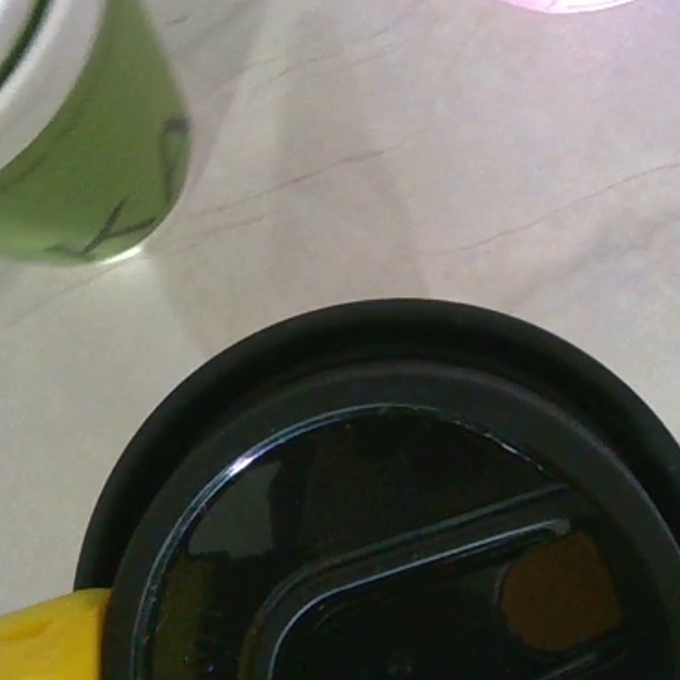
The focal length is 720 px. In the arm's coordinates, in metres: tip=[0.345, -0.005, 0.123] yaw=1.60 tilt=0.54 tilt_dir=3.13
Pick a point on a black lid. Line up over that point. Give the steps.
Black lid: at (399, 576)
Going straight down, the gripper lands at: (401, 629)
Offset right in the picture ≈ -0.001 m
Offset up in the picture ≈ 0.009 m
Picture right, in the arm's axes = (cos(yaw), sin(yaw)) = (cos(1.60), sin(1.60)) = (-0.029, 1.000)
Picture up, in the arm's axes = (-sin(yaw), cos(yaw)) = (-1.000, -0.029)
Move = offset right × picture right + offset up × picture up = -0.001 × (-0.029, 1.000) + 0.009 × (-1.000, -0.029) = (-0.009, -0.001) m
New position = tip + move = (0.345, -0.005) + (-0.009, -0.001) = (0.336, -0.006) m
Distance to move = √((-0.009)² + (-0.001)²) = 0.009 m
Already lined up (within 0.02 m)? 0.009 < 0.02, so yes
